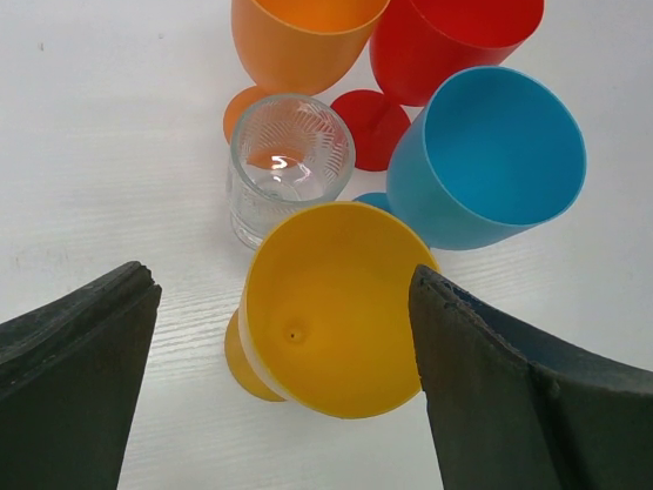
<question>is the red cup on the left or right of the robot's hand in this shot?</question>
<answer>Right.</answer>
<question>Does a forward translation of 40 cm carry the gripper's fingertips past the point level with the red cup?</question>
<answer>Yes.</answer>
